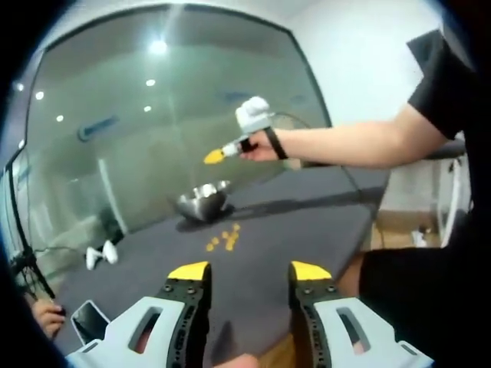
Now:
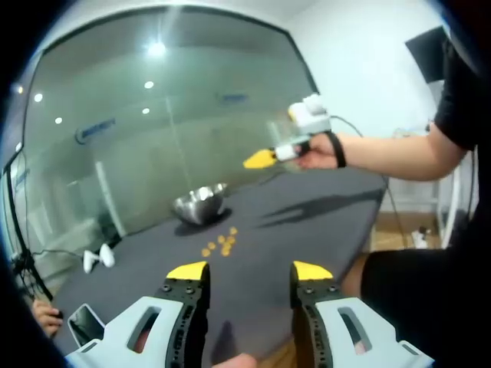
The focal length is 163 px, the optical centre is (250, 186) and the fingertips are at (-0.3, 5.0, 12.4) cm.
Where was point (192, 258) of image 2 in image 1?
[195, 254]
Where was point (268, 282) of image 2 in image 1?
[267, 280]
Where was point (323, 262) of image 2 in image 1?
[321, 262]
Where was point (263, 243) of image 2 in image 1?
[265, 239]
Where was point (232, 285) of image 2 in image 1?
[235, 280]
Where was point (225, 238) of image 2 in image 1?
[228, 233]
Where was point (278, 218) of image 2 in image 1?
[279, 215]
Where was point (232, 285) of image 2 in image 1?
[236, 280]
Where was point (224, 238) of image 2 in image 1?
[228, 234]
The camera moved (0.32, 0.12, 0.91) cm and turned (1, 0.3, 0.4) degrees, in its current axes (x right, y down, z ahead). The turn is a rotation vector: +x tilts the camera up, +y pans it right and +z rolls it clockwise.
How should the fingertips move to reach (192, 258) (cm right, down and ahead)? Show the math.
In image 1: (195, 254)
Lens distortion: too large to triangulate
Estimated depth ≈ 29.0 cm
Right of the camera ≈ -11.5 cm
Down from the camera ≈ 14.4 cm
Offset = (right, down, depth) − fingertips = (-11.5, 14.4, 29.0) − (-0.3, 5.0, 12.4) = (-11.2, 9.4, 16.6) cm
Between the fingers? no
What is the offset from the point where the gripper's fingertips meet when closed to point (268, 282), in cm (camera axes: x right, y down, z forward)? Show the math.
In image 1: (267, 280)
Lens distortion: too large to triangulate
Estimated depth ≈ 18.3 cm
Right of the camera ≈ 2.3 cm
Down from the camera ≈ 12.3 cm
Offset = (right, down, depth) − fingertips = (2.3, 12.3, 18.3) − (-0.3, 5.0, 12.4) = (2.6, 7.3, 5.9) cm
Between the fingers? no
